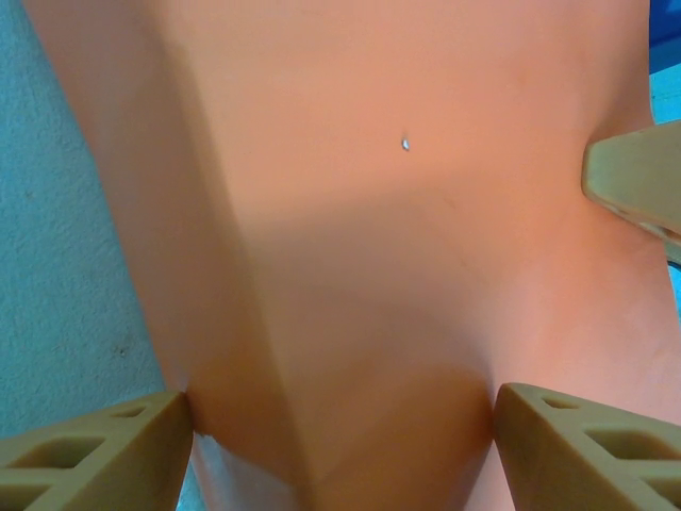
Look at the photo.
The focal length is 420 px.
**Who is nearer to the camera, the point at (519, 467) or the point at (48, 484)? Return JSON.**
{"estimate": "point at (48, 484)"}

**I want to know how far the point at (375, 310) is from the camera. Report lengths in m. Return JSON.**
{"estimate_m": 0.082}

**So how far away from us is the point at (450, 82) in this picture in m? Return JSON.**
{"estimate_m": 0.096}

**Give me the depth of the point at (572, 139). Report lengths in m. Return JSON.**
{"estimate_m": 0.123}

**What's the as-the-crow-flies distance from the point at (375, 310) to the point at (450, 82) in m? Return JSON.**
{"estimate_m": 0.056}

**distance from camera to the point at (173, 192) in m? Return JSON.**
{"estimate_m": 0.076}

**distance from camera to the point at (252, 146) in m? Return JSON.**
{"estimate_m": 0.071}

